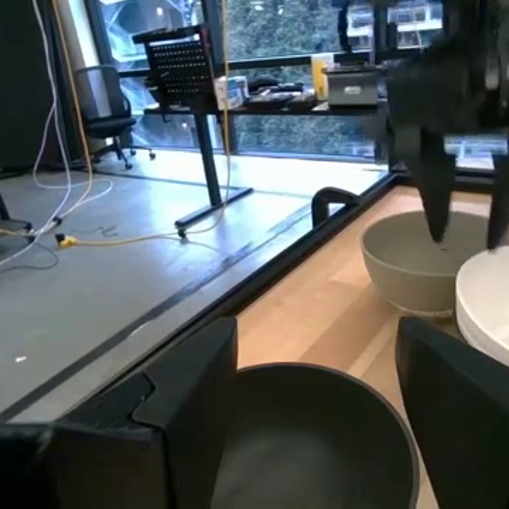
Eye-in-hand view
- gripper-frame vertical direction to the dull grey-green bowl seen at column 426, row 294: down
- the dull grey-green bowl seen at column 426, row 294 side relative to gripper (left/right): right
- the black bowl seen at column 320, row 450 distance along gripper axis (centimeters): 13.9
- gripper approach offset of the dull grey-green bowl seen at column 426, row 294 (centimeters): 27.4
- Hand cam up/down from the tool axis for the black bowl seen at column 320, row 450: down
